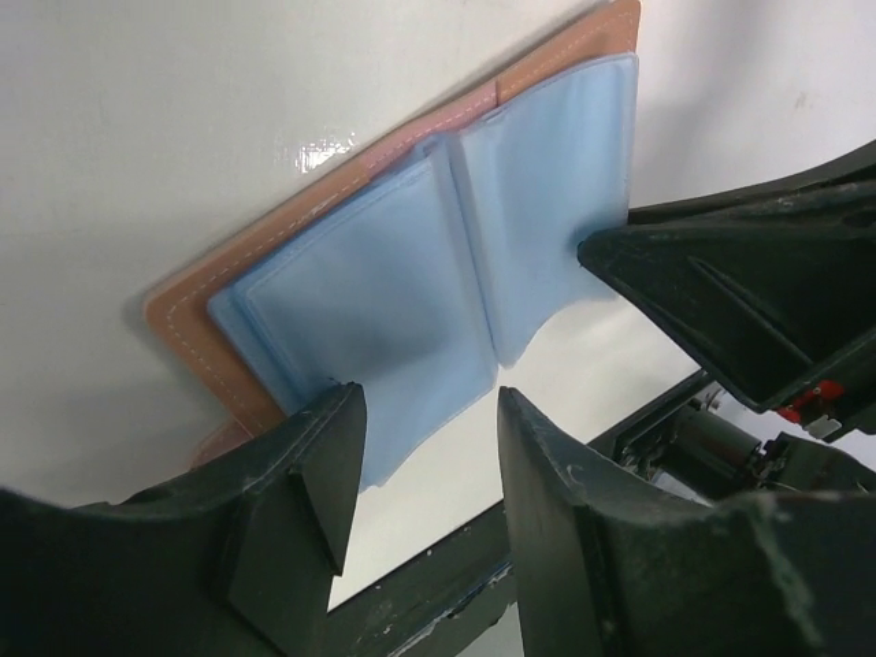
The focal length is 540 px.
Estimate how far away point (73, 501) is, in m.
0.118
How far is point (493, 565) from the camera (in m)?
0.316
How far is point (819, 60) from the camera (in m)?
0.295
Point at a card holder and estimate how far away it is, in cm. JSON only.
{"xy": [424, 284], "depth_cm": 15.1}
